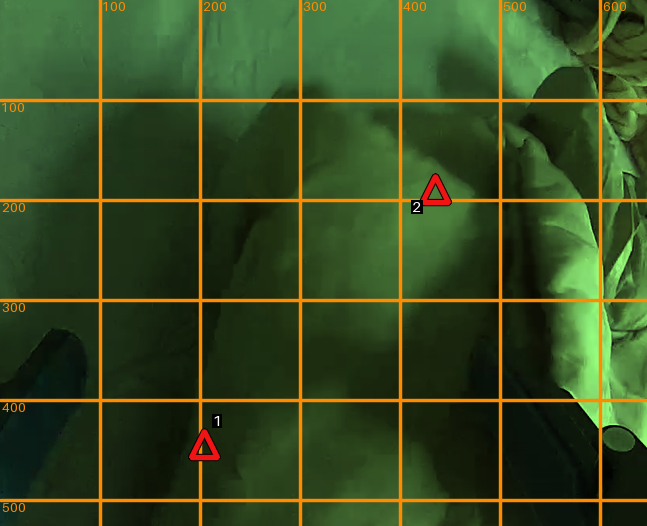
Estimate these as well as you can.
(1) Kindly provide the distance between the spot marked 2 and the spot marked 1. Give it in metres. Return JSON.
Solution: {"value_m": 0.102}
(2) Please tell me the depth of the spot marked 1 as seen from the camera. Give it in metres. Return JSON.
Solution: {"value_m": 0.115}
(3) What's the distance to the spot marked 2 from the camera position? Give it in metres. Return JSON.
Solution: {"value_m": 0.153}
